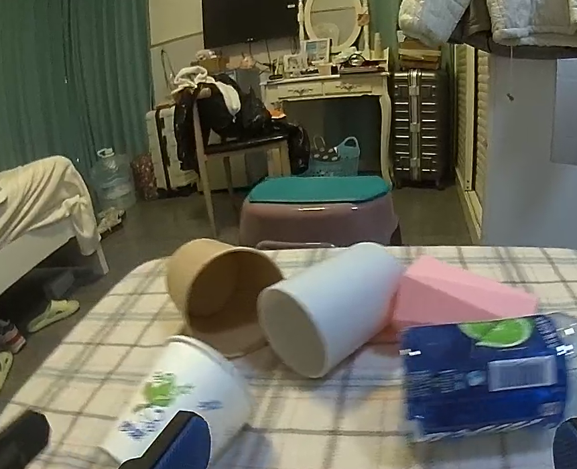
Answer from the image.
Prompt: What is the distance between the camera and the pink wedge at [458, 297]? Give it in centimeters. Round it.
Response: 26 cm

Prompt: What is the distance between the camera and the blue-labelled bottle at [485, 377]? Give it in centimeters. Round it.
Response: 18 cm

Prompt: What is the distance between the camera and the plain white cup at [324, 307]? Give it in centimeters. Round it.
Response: 26 cm

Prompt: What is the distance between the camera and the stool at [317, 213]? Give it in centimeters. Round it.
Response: 79 cm

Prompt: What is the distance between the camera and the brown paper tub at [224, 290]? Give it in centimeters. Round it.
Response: 36 cm

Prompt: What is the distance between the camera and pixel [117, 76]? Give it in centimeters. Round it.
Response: 319 cm

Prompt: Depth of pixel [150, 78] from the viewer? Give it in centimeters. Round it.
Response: 310 cm

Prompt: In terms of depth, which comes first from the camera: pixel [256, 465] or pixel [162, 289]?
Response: Pixel [256, 465]

